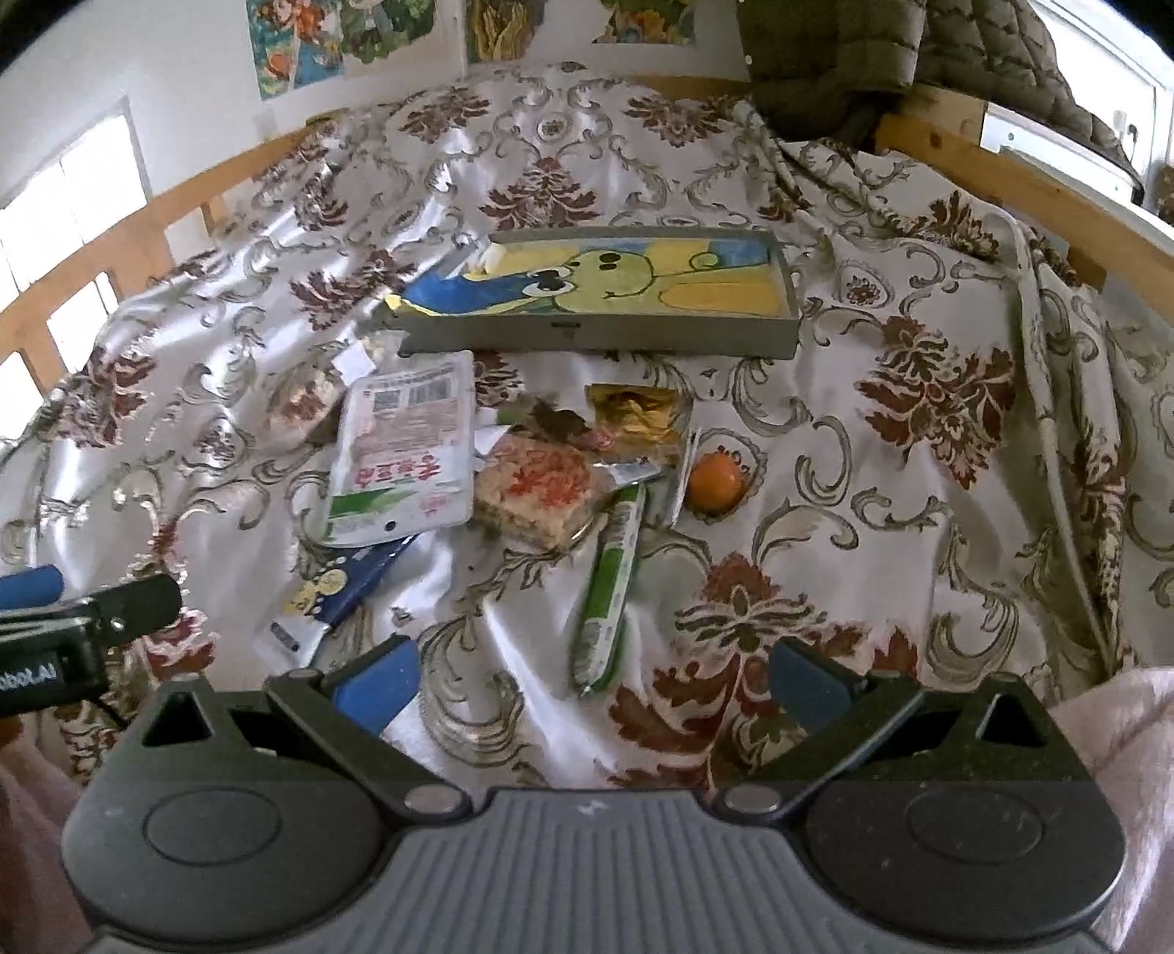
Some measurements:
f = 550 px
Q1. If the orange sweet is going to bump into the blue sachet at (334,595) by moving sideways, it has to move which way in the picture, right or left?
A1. left

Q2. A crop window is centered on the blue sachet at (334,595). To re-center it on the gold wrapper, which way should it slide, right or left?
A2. right

